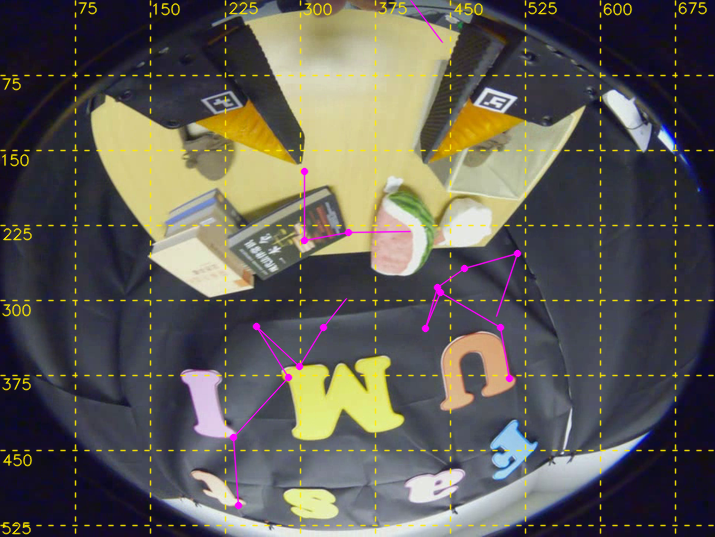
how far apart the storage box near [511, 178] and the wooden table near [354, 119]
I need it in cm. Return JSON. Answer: {"result_cm": 33.9}
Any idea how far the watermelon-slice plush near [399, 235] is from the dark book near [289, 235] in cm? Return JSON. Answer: {"result_cm": 24.9}
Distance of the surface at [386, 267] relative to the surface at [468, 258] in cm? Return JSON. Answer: {"result_cm": 48.3}
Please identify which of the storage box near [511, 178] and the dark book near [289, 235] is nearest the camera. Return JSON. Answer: {"result": "storage box"}
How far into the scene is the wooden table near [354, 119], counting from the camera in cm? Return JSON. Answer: {"result_cm": 34.5}
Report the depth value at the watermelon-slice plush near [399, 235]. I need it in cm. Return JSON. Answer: {"result_cm": 53.5}
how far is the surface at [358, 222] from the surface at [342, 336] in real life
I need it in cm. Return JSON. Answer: {"result_cm": 41.4}
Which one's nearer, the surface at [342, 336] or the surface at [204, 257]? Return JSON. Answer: {"result": "surface at [204, 257]"}
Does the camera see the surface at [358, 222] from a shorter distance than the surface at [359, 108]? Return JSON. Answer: {"result": false}
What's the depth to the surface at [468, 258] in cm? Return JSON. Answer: {"result_cm": 94.2}
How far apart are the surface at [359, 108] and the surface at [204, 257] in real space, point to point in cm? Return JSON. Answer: {"result_cm": 46.8}
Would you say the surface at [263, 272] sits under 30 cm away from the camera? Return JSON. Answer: {"result": false}
